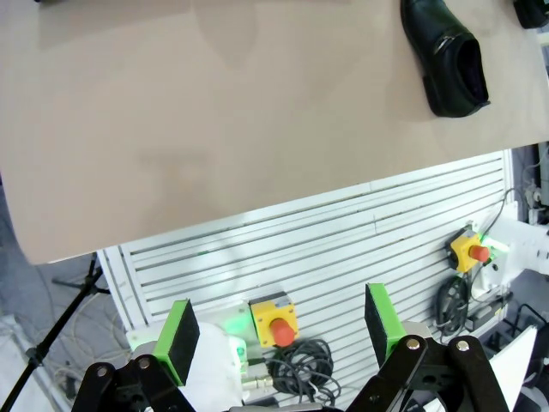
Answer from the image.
nearer the camera? the white slatted panel seen at 343,249 or the tabletop seen at 215,103
=> The tabletop
the camera and the point at 452,235 less than 200 centimeters apart? True or false?
=> True
Who is nearer to the camera, the point at 276,118 or the point at 354,389?
=> The point at 276,118
